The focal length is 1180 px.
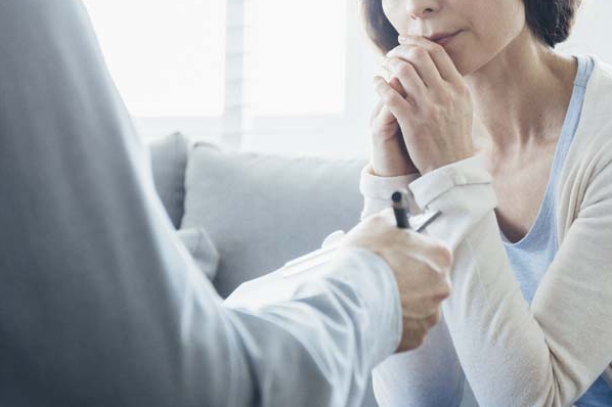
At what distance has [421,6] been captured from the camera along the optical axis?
169 centimetres

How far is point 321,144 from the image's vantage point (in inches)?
126

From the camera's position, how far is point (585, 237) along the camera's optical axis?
56.4 inches

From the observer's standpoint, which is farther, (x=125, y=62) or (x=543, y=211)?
(x=125, y=62)

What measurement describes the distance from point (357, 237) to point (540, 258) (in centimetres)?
62

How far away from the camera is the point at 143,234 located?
27.9 inches

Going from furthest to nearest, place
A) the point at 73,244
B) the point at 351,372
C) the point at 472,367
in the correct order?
the point at 472,367
the point at 351,372
the point at 73,244

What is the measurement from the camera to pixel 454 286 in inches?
57.1

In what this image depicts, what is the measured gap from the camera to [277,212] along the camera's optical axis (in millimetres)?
2347

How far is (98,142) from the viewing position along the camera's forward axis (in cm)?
70

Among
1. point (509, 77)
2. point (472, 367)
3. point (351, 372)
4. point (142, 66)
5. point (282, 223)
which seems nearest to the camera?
point (351, 372)

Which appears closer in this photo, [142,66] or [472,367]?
[472,367]

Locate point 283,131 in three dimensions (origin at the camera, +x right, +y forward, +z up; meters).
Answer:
(-0.06, 3.25, 0.20)

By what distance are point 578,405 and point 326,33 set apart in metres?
1.79

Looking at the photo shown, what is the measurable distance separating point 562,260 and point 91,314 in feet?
2.87

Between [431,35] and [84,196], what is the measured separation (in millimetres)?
1078

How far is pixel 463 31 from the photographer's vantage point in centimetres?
168

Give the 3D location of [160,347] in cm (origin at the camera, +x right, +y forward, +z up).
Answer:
(-8, 70, -8)

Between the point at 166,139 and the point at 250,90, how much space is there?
1.63 ft

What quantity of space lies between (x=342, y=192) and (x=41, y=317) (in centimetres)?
166

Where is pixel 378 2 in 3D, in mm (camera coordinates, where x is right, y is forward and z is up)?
(114, 1851, 319)

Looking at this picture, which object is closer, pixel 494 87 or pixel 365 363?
pixel 365 363

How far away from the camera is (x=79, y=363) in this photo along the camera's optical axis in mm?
687
